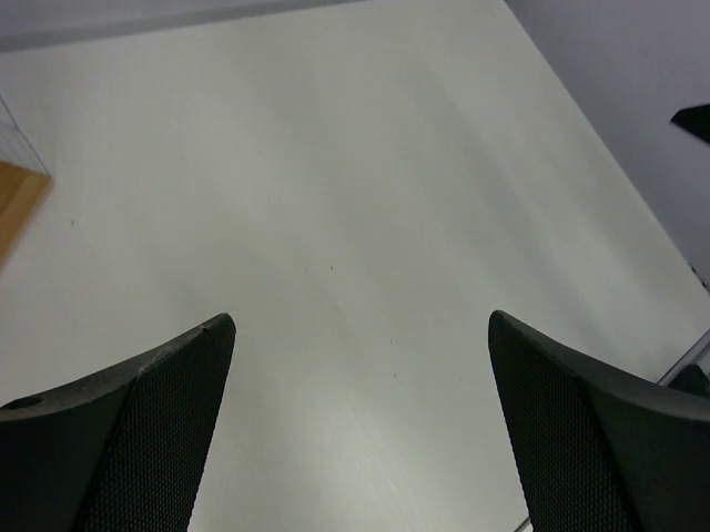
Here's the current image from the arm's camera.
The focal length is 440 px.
[INFO] farther from viewpoint the spot at x=519, y=462 vs the spot at x=670, y=99: spot at x=670, y=99
[INFO] true distance the spot at x=179, y=292 to the spot at x=670, y=99 (centimeters): 79
[INFO] depth gap the spot at x=621, y=341 vs the spot at x=69, y=285 (centimeters): 21
[INFO] viewer distance to the spot at x=179, y=292 (centimeters): 43
[INFO] distance camera to the spot at x=422, y=307 (centimeters): 52
[INFO] the spot at x=621, y=341 ↔ the spot at x=391, y=478 distance (centimeters): 39
[INFO] the spot at x=391, y=478 depth from viewpoint (centimeters): 44
